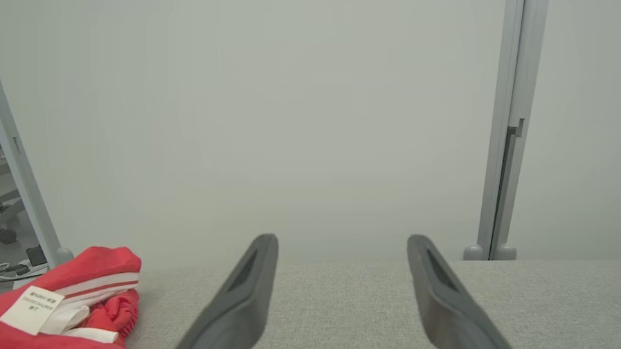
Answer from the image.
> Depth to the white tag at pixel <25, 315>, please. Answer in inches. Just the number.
8.9
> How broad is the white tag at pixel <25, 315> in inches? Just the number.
1.0
